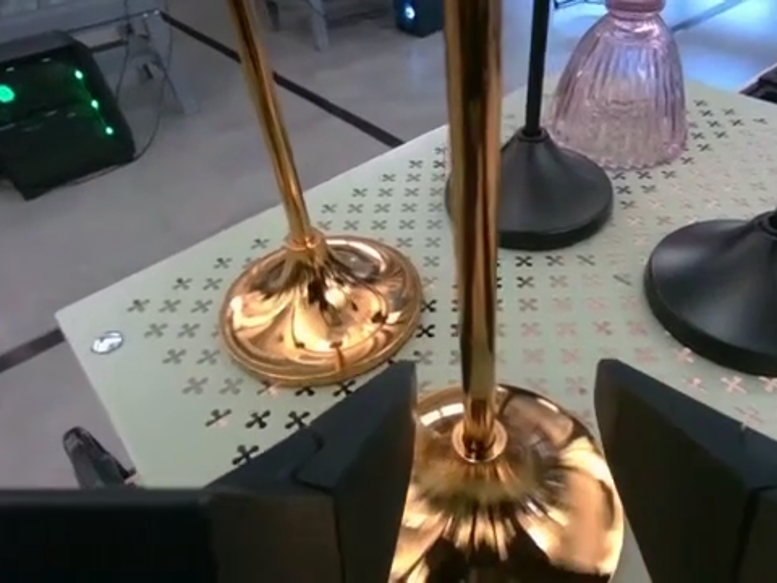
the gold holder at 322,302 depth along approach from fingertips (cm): 5.6
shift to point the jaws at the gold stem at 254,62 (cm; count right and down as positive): (-5.6, -6.5)
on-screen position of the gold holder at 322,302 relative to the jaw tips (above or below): above
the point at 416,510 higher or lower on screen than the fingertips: lower
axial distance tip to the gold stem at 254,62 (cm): 2.8
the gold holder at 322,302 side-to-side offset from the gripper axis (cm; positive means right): -5.3
